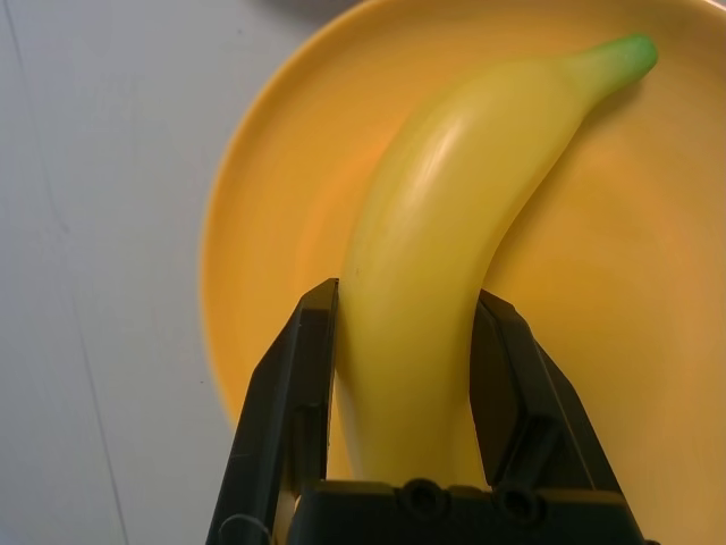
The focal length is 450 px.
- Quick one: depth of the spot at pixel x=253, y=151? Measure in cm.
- 16.6 centimeters
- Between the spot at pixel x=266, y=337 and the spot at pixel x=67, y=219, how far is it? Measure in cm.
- 17.8 centimeters
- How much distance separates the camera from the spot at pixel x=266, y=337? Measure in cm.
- 19.0 centimeters
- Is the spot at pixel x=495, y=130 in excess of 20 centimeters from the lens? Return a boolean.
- False
